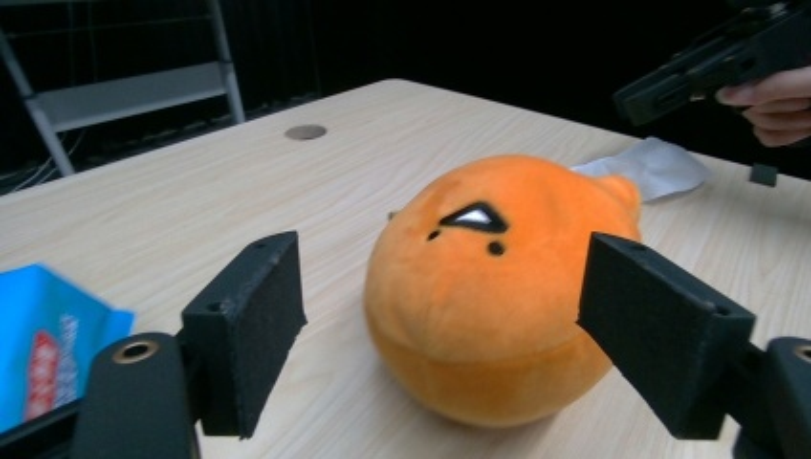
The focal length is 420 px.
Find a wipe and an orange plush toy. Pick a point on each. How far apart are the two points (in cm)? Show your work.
Wipe: at (60, 324), depth: about 17.8 cm
Orange plush toy: at (477, 262), depth: about 14.9 cm
Offset across the image: about 17.7 cm
Depth offset = 17.8 - 14.9 = 2.9 cm
Distance = sqrt(offset across the image^2 + depth offset^2) = sqrt(17.7^2 + 2.9^2) = 17.9 cm
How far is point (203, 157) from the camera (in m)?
0.435
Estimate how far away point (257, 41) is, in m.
2.104
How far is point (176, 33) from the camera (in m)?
1.760
